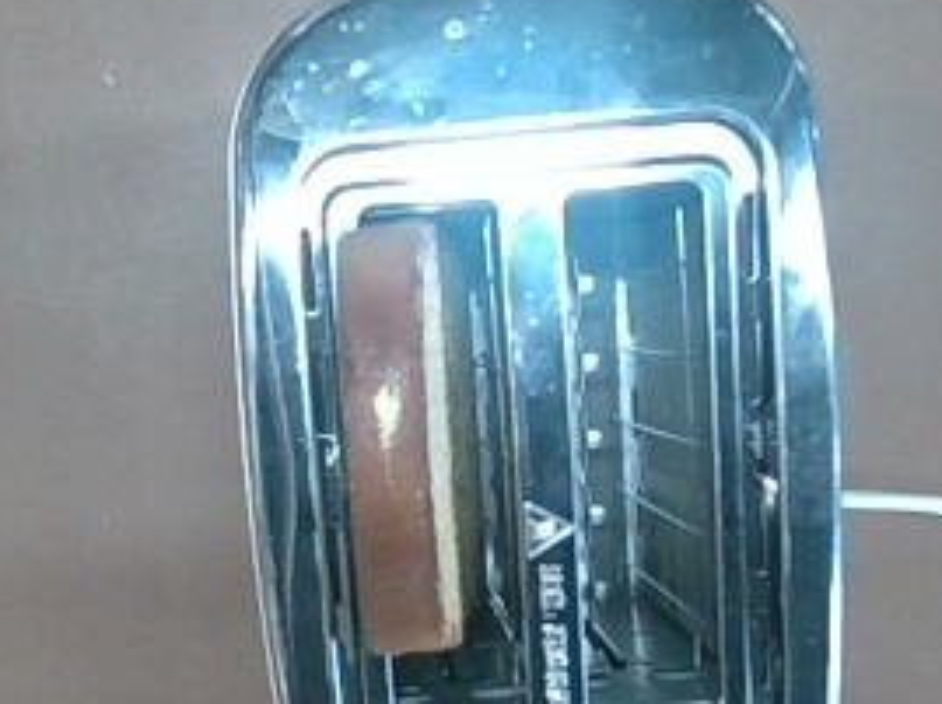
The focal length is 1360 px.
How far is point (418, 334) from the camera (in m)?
0.31
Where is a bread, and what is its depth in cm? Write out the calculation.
Pixel: (404, 288)
Edge pixels: (399, 221), (418, 648)
Apparent span = sqrt((418 - 399)**2 + (648 - 221)**2) = 427 px
True span ~ 10.2 cm
Distance from the camera = focal length * true span / apparent span = 1360 * 10.2 / 427 = 32.5 cm
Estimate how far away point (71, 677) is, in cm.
54.8
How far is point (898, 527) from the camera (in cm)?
53.7
